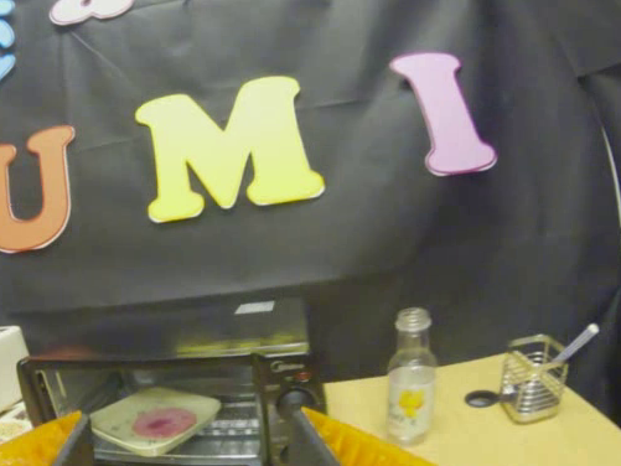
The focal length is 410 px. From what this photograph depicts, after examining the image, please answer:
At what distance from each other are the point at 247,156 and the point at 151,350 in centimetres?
52.8

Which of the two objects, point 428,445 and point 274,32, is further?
point 274,32

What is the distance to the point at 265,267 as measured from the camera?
0.798 m

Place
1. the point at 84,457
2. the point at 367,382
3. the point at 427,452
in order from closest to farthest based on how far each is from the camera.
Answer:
the point at 84,457 → the point at 427,452 → the point at 367,382

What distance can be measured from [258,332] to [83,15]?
999 mm

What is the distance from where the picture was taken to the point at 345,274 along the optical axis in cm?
80.4

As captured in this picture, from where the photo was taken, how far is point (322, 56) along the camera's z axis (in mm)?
830

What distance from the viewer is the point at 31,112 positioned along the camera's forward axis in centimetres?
77.5

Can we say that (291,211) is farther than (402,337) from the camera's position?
Yes

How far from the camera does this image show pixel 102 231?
0.775 metres

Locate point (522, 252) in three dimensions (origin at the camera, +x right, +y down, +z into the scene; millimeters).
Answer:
(488, 36, 819)

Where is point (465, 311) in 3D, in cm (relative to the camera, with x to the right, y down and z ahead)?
(34.6, 17.9, 81.2)

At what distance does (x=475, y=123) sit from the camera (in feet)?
2.700

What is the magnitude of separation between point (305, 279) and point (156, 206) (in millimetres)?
355

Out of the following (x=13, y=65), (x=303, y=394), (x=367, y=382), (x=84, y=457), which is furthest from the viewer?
(x=13, y=65)

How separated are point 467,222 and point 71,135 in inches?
35.84

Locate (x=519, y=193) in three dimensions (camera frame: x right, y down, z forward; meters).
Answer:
(0.486, -0.105, 0.823)

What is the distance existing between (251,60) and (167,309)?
0.655 m

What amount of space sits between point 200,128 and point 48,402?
66.6 cm

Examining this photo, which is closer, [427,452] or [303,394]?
[303,394]

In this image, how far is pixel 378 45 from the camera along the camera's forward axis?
83.0cm

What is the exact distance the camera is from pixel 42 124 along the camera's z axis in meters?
0.776

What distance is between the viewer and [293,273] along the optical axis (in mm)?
800
